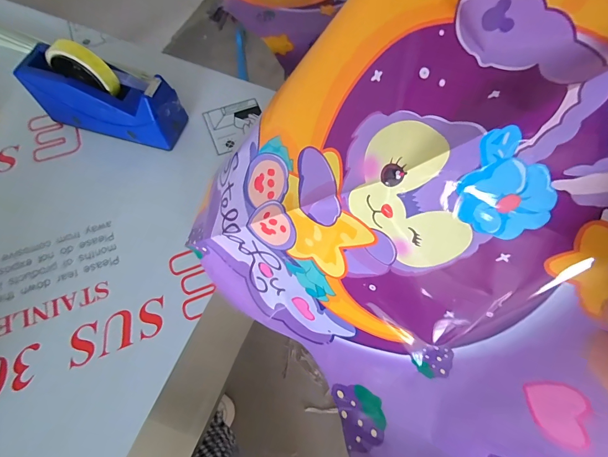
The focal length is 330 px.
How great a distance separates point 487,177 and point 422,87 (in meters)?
0.07

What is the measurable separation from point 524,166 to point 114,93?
502mm

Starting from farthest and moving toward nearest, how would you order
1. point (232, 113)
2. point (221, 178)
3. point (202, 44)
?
point (202, 44) → point (232, 113) → point (221, 178)

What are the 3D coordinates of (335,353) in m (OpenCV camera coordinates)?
(0.036, 0.141, 0.376)

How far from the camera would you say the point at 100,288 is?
432 millimetres

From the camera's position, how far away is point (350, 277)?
0.973 feet

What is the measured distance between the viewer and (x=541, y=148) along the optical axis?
0.619ft

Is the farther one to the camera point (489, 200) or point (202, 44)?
point (202, 44)

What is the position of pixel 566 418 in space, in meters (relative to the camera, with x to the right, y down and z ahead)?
(0.179, 0.129, 0.227)

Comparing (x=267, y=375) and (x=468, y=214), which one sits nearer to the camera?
(x=468, y=214)

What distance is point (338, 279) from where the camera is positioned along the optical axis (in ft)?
0.99

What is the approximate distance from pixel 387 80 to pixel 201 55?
4.602ft

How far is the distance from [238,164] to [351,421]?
31.4 cm

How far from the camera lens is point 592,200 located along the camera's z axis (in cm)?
19.6

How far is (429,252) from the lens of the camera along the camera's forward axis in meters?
0.24

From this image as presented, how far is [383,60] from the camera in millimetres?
206

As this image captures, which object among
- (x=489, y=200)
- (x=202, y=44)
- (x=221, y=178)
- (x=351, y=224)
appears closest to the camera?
(x=489, y=200)

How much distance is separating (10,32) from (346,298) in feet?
2.50

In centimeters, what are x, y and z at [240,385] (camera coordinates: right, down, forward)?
(-16.0, 39.1, 83.4)

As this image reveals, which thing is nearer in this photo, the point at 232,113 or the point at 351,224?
the point at 351,224

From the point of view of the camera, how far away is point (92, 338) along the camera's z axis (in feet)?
1.33

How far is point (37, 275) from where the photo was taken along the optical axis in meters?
0.43

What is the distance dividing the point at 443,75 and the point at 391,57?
33 millimetres
